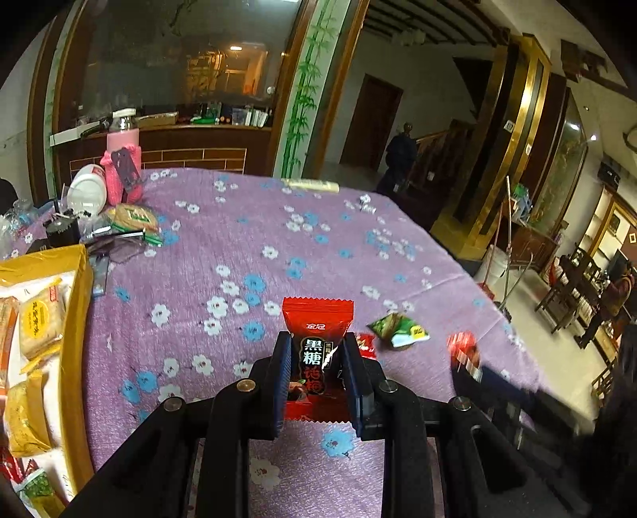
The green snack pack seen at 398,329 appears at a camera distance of 23.9 centimetres.
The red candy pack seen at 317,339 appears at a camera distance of 11.6 centimetres.
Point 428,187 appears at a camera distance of 296.6 centimetres.
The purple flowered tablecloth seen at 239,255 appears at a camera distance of 32.1 centimetres.
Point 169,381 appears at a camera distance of 16.3 centimetres.
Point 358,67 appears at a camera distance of 325.4 centimetres.
